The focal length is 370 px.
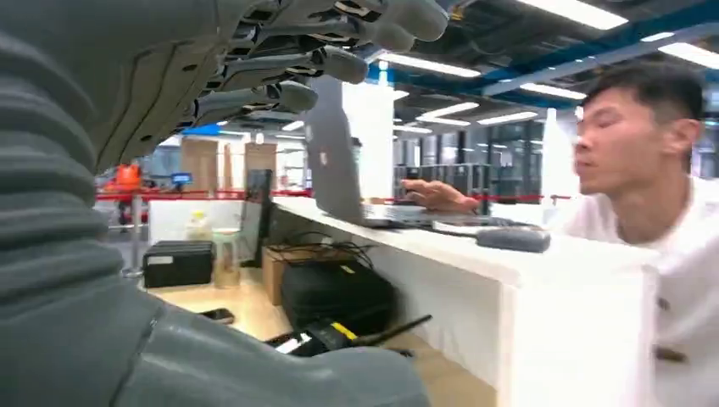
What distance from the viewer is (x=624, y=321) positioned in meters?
0.360

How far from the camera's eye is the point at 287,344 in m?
0.601

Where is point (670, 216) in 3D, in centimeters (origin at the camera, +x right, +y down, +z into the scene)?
(51.8, 1.8, 60.3)

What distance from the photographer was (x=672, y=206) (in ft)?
1.958

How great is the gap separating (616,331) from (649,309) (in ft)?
0.181

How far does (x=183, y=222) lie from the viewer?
122.4 centimetres

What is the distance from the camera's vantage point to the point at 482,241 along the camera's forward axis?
404mm

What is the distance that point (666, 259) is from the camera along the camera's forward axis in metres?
0.612

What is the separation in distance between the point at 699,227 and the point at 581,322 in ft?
1.440

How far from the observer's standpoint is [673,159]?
1.875 feet

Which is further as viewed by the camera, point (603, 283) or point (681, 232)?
point (681, 232)

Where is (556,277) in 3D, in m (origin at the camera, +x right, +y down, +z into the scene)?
(0.172, 0.062, 0.315)

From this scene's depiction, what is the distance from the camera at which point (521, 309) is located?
298 millimetres

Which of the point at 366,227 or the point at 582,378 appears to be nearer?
the point at 582,378

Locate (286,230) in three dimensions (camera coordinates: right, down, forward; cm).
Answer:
(-21.5, 7.3, 110.4)

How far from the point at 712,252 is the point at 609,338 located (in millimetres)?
390

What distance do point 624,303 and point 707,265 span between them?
36.7 centimetres

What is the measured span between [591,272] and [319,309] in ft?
1.563

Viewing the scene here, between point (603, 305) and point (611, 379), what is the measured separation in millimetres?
77

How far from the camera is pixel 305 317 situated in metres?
0.682
